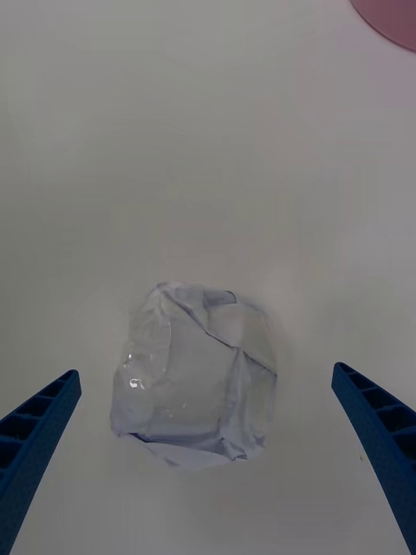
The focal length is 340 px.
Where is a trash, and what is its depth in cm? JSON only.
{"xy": [196, 382], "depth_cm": 11.9}
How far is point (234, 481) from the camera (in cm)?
17.2
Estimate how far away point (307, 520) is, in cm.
16.7
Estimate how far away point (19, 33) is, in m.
0.23
